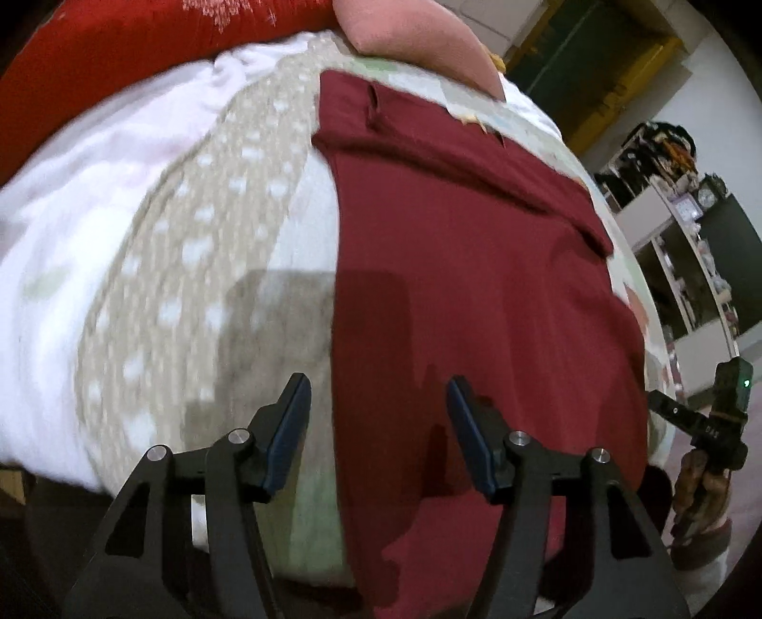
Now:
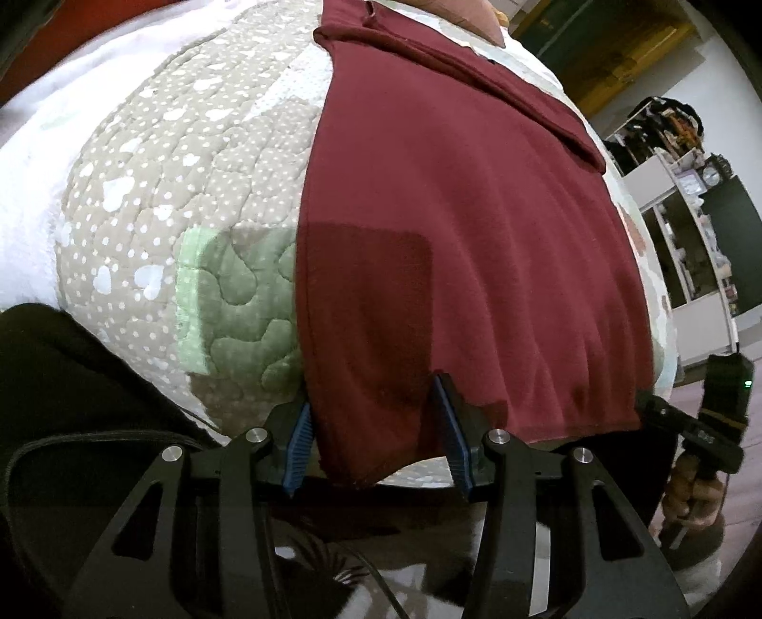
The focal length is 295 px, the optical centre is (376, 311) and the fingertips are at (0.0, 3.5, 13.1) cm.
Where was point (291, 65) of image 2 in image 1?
[291, 210]
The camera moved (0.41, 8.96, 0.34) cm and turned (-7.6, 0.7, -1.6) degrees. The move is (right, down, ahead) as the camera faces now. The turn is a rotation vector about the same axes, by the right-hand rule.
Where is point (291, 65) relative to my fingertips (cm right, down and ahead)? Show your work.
In image 1: (291, 210)
Lens distortion: too large to triangulate
Depth ≈ 17.3 cm
Right of the camera ≈ -7.1 cm
Down from the camera ≈ -20.4 cm
Offset = (right, down, depth) - fingertips = (-7.1, -20.4, 17.3) - (0.0, 3.5, 13.1) = (-7.1, -23.9, 4.2) cm
Between the fingers? no
